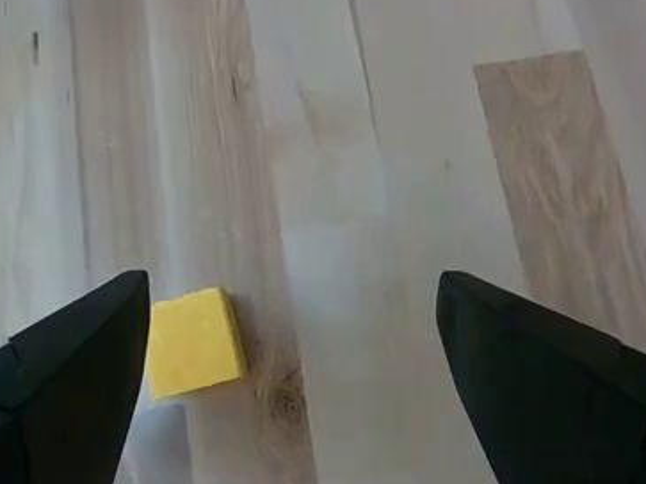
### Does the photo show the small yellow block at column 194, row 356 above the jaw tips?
no

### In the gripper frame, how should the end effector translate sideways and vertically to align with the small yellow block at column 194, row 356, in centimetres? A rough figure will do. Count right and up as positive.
-3, -5

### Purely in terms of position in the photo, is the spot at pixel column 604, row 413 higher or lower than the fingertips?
lower

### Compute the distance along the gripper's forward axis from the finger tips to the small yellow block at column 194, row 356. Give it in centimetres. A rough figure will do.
6

